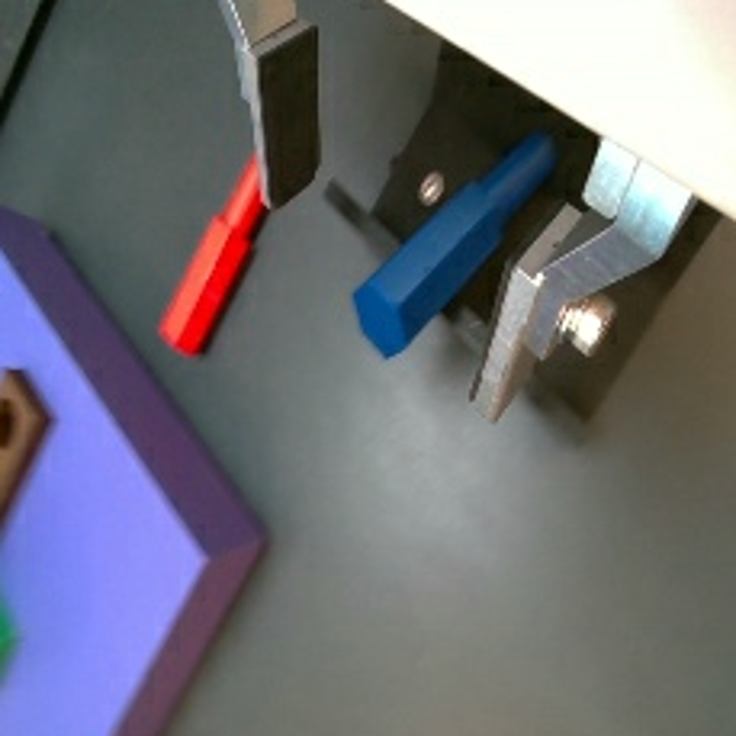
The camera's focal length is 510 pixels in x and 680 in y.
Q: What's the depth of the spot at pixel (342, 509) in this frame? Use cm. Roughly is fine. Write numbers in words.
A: twenty-five centimetres
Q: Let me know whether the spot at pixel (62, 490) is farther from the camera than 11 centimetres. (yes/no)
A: yes
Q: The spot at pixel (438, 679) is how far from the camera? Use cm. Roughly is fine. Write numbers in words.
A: twenty-two centimetres
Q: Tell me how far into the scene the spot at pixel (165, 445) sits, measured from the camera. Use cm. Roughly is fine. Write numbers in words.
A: twenty-five centimetres
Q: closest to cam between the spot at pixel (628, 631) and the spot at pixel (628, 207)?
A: the spot at pixel (628, 207)
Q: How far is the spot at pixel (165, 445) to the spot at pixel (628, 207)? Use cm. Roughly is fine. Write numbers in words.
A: twenty-two centimetres
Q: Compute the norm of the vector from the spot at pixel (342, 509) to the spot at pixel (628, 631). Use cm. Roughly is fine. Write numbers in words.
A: thirteen centimetres
